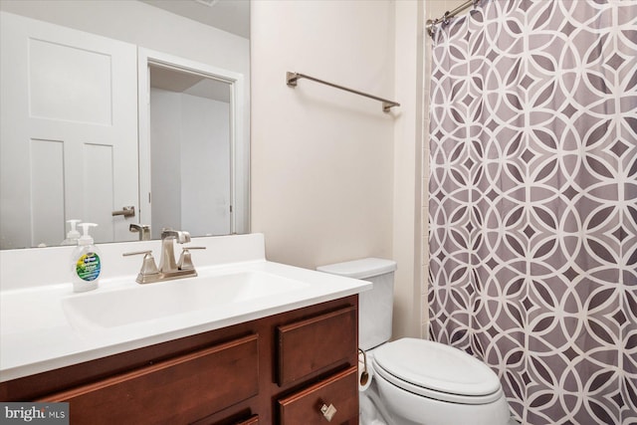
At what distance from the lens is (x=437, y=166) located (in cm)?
163

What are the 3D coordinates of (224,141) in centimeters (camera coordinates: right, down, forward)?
(-35, -26, 121)

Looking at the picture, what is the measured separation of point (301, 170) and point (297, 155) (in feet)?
0.21

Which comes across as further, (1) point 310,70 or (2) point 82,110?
(1) point 310,70

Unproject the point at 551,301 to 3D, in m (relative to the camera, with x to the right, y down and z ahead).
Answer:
(0.85, 0.32, 1.19)

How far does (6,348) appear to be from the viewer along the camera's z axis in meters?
0.47

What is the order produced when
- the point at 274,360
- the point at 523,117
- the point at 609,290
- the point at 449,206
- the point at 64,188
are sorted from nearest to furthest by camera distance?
the point at 274,360, the point at 64,188, the point at 609,290, the point at 523,117, the point at 449,206

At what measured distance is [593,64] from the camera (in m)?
1.10

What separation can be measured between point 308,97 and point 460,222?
35.1 inches

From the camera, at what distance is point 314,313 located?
78 centimetres

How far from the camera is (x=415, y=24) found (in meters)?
1.66

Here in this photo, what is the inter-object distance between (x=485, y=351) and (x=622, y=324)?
0.51 metres

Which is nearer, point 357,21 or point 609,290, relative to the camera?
point 609,290

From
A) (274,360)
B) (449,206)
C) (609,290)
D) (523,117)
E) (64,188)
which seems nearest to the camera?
(274,360)

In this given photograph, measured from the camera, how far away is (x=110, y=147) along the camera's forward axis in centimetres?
97

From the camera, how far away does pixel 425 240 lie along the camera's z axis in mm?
1713

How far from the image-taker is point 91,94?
3.08 ft

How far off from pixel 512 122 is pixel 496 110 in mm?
92

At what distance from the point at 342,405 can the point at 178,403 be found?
0.43 m

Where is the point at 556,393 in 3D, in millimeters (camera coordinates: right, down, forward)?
(865, 657, 1193)

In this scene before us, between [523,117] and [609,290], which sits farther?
[523,117]

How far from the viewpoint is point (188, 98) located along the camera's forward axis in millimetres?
1122

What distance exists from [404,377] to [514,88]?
3.84 ft
